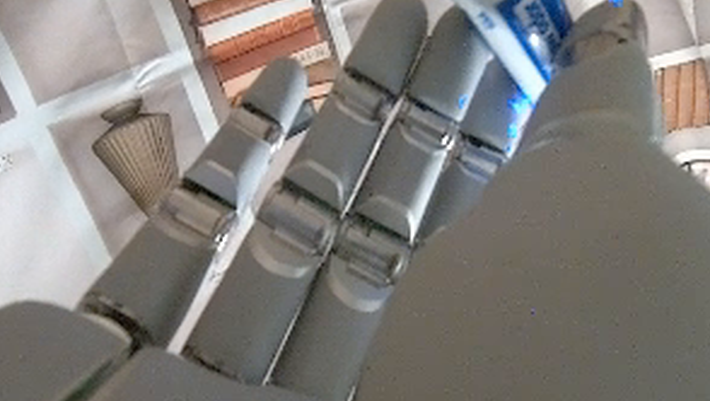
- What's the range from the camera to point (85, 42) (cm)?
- It's roughly 50.4 cm from the lens.
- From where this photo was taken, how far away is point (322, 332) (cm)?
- It's about 10.5 cm away.
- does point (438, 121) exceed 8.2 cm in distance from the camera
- Yes.
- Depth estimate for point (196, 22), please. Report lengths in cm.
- Maybe 54.8 cm.
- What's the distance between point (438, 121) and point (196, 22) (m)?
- It comes to 0.486 m.
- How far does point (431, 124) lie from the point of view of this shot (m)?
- I'd estimate 0.119 m.
